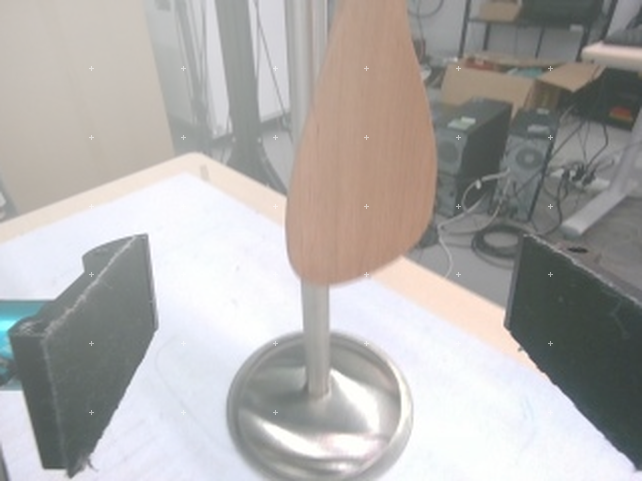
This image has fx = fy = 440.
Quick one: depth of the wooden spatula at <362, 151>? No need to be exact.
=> ~7 in
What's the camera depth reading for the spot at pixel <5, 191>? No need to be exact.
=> ~75 in
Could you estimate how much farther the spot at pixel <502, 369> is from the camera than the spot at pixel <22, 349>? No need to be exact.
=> ~13 in
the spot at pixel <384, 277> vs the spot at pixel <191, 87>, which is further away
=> the spot at pixel <191, 87>
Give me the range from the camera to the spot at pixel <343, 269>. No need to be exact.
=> ~8 in
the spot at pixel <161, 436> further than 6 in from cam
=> yes
